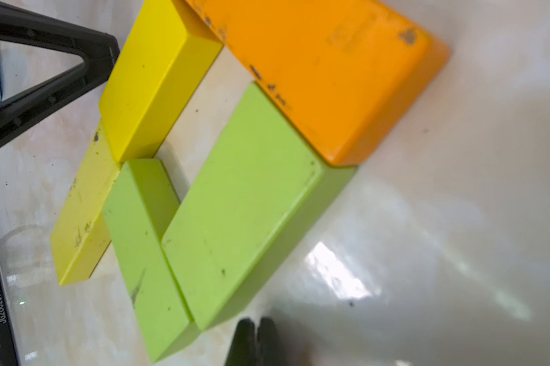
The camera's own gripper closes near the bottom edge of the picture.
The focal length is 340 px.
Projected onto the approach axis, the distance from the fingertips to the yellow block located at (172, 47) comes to 5cm.
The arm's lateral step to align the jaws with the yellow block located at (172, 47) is 3cm left.
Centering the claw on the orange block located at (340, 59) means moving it 1cm right and 7cm up.
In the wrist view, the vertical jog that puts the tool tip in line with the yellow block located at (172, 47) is 7cm up.
